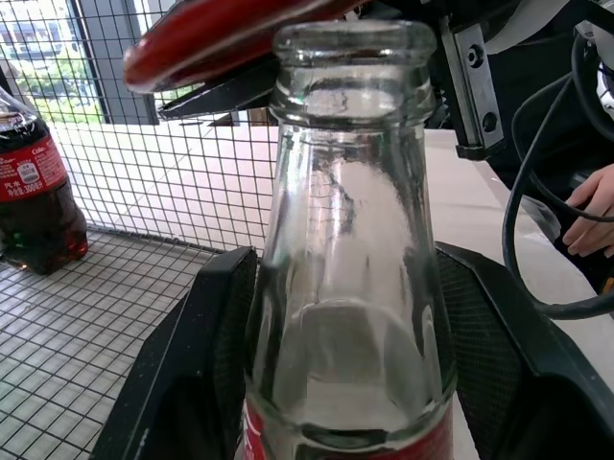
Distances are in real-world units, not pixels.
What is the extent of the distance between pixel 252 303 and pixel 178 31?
0.052 meters

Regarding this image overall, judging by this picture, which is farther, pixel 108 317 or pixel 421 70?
pixel 108 317

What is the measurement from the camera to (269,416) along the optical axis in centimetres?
7.2

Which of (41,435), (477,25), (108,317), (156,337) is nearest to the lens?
(156,337)

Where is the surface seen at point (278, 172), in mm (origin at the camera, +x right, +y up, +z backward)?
(-6, 12, -78)

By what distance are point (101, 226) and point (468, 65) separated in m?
0.341

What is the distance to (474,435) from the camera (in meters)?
0.075

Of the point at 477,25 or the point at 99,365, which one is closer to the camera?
the point at 477,25

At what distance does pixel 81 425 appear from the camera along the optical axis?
18.8 centimetres

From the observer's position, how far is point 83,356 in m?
0.226

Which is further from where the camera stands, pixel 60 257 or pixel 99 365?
pixel 60 257

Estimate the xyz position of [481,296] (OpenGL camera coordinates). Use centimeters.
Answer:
(3.2, -1.2, -6.9)

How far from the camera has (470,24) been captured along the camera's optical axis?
0.358 ft

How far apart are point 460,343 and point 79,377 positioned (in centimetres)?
22.0

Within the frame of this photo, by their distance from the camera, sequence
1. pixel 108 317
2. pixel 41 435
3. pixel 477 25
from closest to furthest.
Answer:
pixel 477 25 → pixel 41 435 → pixel 108 317

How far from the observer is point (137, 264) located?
303mm

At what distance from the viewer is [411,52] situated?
66mm

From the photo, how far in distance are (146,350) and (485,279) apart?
2.45 inches

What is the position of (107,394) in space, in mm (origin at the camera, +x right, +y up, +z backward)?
(-107, -88, -203)

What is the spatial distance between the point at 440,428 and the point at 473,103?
9.6cm

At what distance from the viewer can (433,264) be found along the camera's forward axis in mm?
75

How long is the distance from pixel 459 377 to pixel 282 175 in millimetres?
55

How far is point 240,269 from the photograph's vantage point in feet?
0.262
